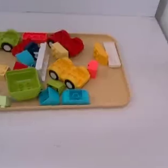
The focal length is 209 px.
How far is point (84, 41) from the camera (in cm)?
61.5
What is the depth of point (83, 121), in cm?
45.7
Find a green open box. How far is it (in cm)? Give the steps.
Location: (23, 84)
Endpoints: (8, 87), (40, 81)
Size in the image = sqrt((40 - 8)^2 + (87 - 81)^2) = 33 px
Physical size: about 7.3 cm
Depth = focal length * physical size / size in the image = 209 * 7.3 / 33 = 46.2 cm
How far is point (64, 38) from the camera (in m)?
0.567
